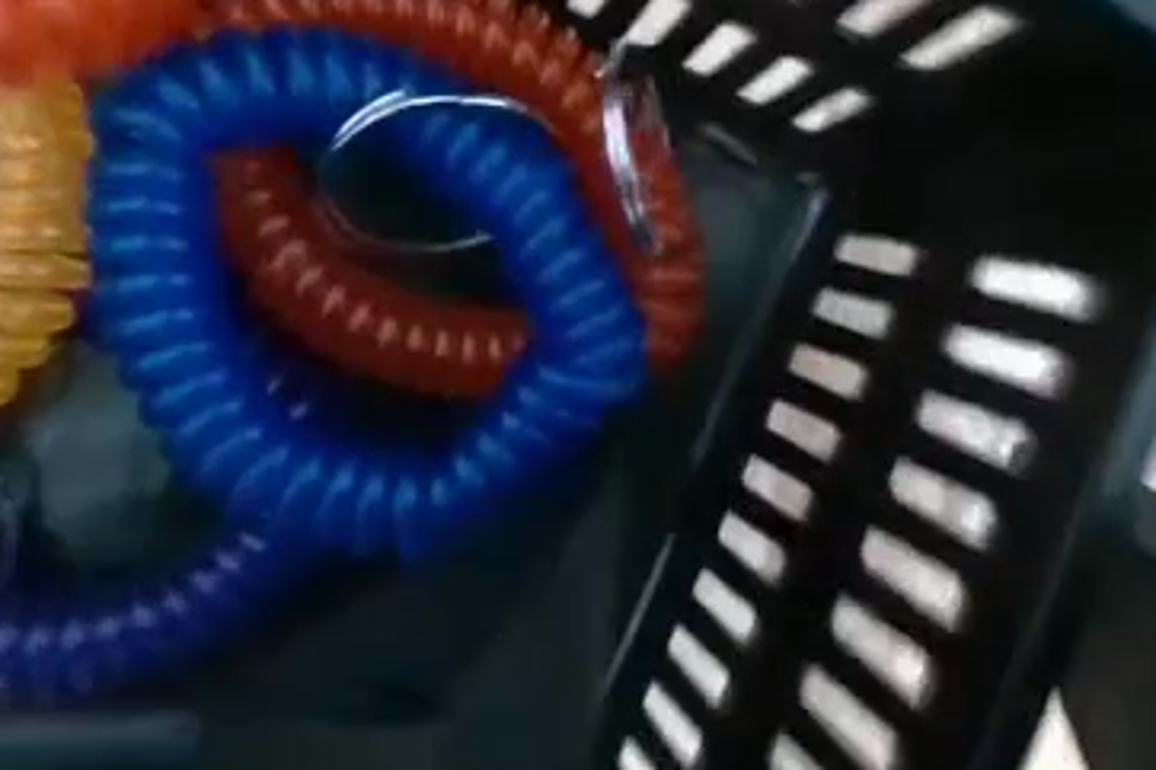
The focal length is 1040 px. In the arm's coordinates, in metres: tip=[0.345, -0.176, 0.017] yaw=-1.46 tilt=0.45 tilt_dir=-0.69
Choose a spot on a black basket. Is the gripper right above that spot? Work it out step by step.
Black basket: pixel (739, 669)
Where the gripper would land: (810, 478)
Error right in the picture ~ -0.006 m
Error up in the picture ~ -0.020 m
Picture right, in the arm's axes = (cos(yaw), sin(yaw)) = (cos(-1.46), sin(-1.46)) = (0.111, -0.994)
Picture up, in the arm's axes = (-sin(yaw), cos(yaw)) = (0.994, 0.111)
Move = error right * picture right + error up * picture up = -0.006 * (0.111, -0.994) + (-0.020) * (0.994, 0.111) = (-0.021, 0.004) m
New position = tip + move = (0.345, -0.176) + (-0.021, 0.004) = (0.324, -0.172) m
Distance to move = sqrt((-0.021)**2 + 0.004**2) = 0.021 m
Lined up (within 0.02 m)? 0.021 >= 0.02, so no
